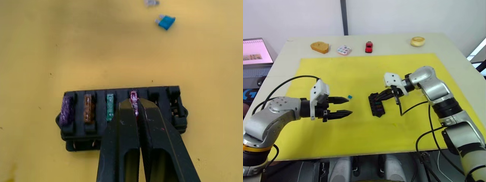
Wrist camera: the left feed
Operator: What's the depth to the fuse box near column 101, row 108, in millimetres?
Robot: Approximately 116mm.
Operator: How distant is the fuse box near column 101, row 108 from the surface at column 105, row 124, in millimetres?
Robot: Roughly 13mm.
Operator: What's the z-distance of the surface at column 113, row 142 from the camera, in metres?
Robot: I'd say 0.062m.
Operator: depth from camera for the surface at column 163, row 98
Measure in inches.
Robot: I'd estimate 4.7in.
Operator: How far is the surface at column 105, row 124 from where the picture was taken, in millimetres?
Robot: Its depth is about 111mm.
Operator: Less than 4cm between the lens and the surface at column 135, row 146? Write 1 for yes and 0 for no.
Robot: 0
